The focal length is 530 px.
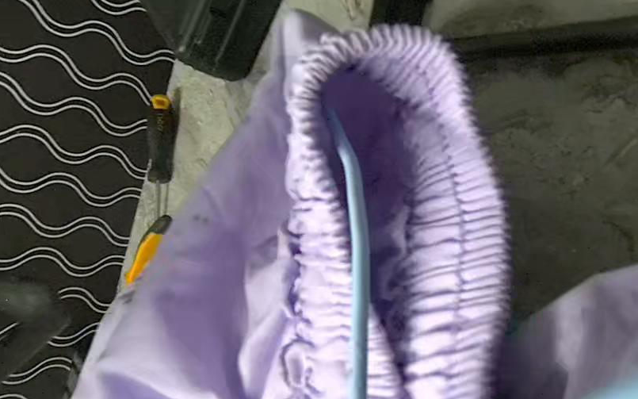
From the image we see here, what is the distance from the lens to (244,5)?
1.555 feet

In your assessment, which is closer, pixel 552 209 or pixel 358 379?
pixel 358 379

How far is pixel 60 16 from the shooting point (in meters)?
0.641

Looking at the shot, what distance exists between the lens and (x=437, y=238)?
13.6cm

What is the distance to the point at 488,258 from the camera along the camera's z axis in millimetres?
126

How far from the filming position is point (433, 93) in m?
0.146

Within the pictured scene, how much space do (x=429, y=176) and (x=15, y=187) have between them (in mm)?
617

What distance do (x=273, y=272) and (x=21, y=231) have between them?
57.2cm

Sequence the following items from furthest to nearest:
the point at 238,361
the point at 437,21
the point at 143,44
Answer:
the point at 143,44
the point at 437,21
the point at 238,361

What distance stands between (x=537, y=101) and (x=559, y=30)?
1.31 inches

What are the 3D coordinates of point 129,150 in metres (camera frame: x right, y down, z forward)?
(-0.226, -0.055, 0.709)

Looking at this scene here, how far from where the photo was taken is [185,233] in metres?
0.195

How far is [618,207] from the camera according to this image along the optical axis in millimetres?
215

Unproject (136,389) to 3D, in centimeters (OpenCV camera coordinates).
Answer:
(-5.7, 5.8, 18.3)

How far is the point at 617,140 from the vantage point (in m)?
0.222

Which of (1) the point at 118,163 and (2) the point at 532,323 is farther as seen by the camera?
(1) the point at 118,163

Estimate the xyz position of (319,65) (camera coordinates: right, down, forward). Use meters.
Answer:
(0.001, -0.034, 0.149)

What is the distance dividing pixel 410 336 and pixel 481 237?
0.029 meters

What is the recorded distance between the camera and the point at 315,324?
14.4 centimetres

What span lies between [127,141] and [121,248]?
0.416 ft

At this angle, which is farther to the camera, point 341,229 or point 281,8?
point 281,8

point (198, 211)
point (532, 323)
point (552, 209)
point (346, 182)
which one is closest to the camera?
point (532, 323)

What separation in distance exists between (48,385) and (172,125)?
35.0cm
